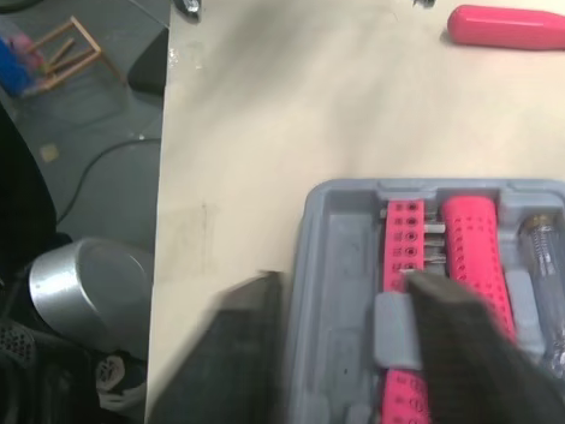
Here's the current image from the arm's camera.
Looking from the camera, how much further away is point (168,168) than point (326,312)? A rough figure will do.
3 inches.
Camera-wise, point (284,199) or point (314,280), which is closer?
Point (314,280).
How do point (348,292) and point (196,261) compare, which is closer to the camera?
Point (348,292).
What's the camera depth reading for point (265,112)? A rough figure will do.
11 inches.
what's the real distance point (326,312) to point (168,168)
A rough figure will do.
5 inches.
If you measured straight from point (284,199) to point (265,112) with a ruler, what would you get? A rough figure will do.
3 inches.
